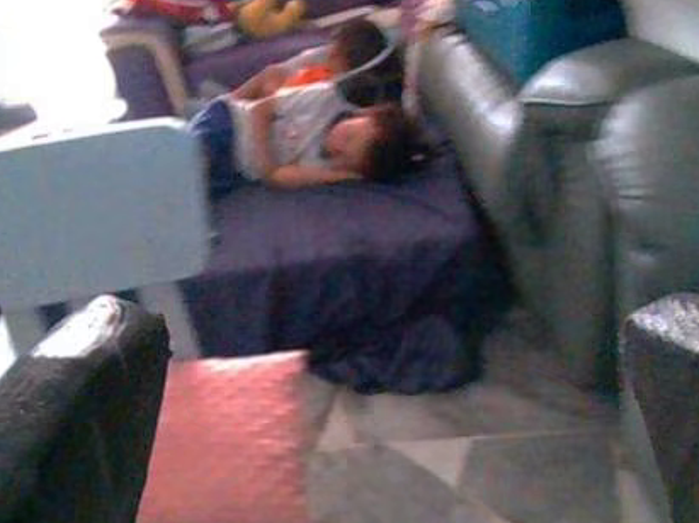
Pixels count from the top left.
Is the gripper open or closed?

The gripper is open.

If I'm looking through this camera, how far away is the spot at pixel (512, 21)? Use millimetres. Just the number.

1082

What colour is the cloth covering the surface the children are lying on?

The cloth is dark purplish blue.

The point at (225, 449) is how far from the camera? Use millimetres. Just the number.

718

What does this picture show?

A blurry indoor scene shows two children lying close together on a bed or mattress with a dark cover, next to a shiny leather-like armchair or sofa, with gripper fingers at the bottom edges.

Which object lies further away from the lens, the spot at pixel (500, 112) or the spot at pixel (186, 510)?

spot at pixel (500, 112)

